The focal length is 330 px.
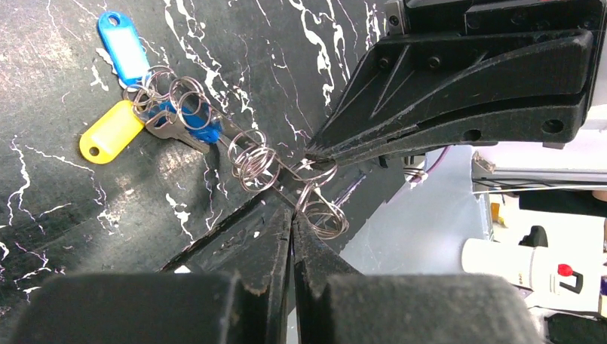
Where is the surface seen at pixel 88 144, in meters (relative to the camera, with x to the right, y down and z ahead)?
(-0.130, -0.017, 0.193)

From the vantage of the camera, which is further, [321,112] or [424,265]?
[424,265]

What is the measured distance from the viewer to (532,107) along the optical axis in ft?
0.476

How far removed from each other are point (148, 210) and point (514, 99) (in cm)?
22.7

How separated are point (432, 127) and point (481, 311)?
0.142 m

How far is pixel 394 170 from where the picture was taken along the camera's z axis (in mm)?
478

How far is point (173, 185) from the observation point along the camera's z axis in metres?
0.238

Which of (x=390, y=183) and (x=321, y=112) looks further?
(x=390, y=183)

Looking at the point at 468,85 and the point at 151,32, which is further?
the point at 151,32

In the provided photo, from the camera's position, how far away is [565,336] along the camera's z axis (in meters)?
2.396

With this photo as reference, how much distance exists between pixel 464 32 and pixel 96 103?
0.705 ft

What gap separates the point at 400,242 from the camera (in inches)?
19.66

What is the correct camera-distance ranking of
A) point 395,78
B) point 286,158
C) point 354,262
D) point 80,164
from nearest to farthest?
point 395,78
point 80,164
point 286,158
point 354,262

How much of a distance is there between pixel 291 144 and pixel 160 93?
0.135 m

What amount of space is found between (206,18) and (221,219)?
0.161 m

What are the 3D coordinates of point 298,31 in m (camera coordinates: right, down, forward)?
(-0.005, -0.141, 0.329)

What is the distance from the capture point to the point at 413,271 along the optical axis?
0.537 metres

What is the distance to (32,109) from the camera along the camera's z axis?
17.8cm

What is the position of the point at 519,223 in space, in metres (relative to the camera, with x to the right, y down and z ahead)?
(1.529, 0.367, 2.320)

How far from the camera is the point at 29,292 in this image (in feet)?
0.584

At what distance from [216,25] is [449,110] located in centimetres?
19.7

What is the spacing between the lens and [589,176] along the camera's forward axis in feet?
2.034

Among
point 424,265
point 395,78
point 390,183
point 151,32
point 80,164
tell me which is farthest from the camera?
point 424,265
